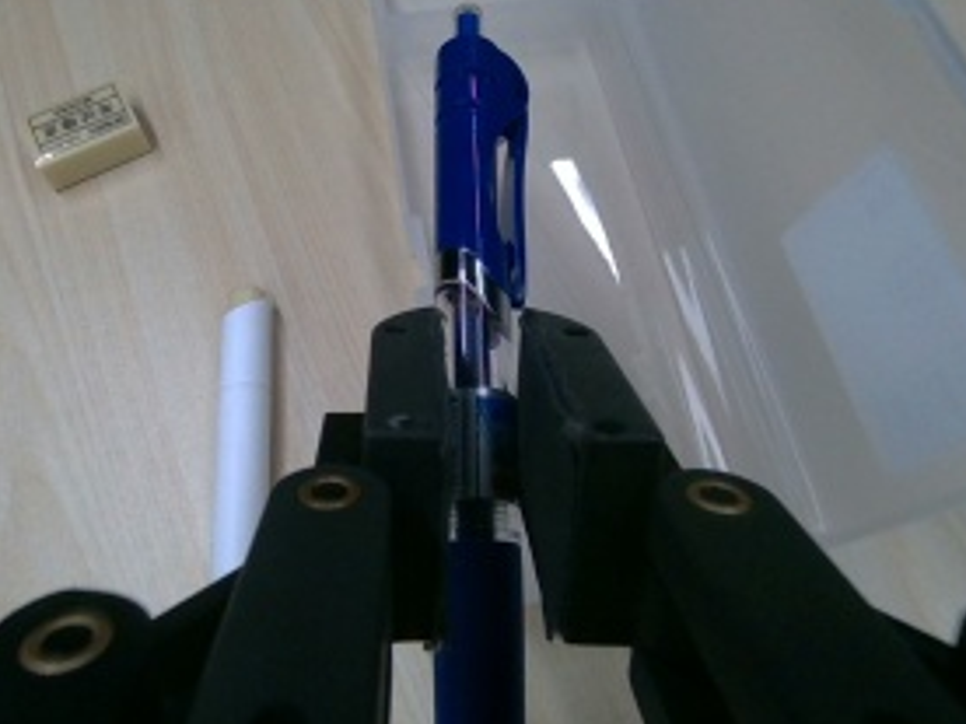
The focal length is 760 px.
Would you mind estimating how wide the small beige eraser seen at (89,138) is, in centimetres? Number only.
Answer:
2.2
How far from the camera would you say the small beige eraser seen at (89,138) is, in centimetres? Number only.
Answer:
22.3
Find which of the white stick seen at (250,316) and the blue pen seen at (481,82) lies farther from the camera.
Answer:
white stick
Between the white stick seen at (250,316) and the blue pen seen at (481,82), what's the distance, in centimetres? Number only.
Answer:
10.0
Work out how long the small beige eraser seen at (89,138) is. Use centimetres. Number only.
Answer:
3.1
